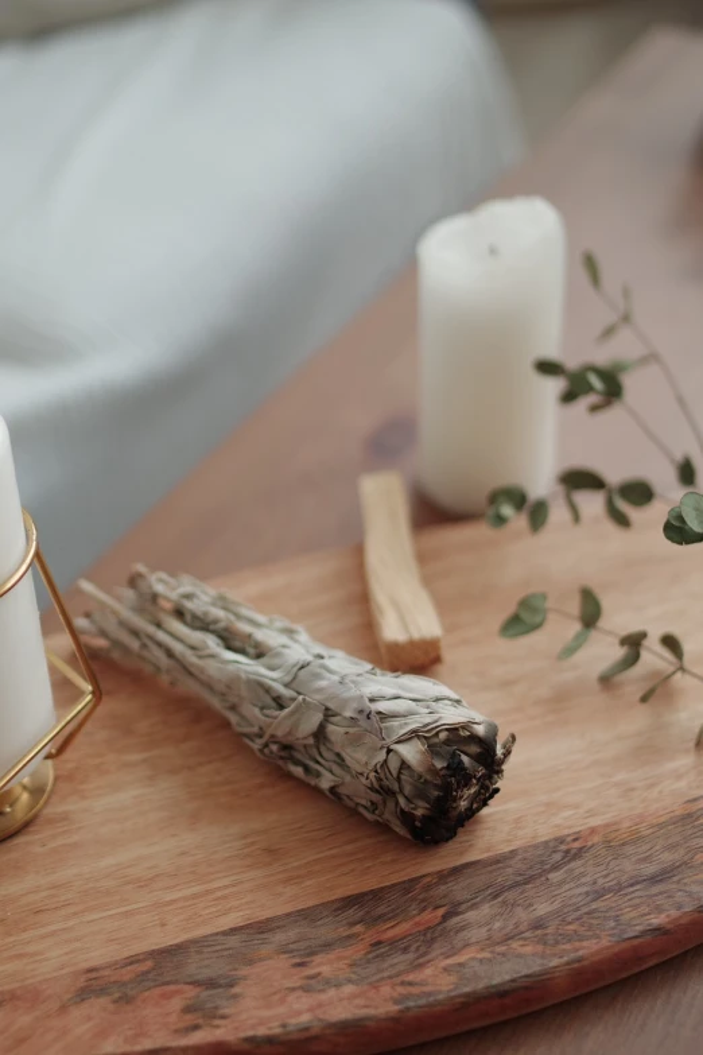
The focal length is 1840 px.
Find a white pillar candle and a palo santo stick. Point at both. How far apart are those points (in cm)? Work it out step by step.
White pillar candle: at (488, 349), depth ≈ 63.9 cm
Palo santo stick: at (396, 577), depth ≈ 61.8 cm
Difference across the image ≈ 8.5 cm
Depth difference = 63.9 − 61.8 = 2.1 cm
Distance = √(difference across the image² + depth difference²) = √(8.5² + 2.1²) = 8.8 cm
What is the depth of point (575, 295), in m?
0.800
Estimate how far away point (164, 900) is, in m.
0.531
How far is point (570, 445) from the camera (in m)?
0.713
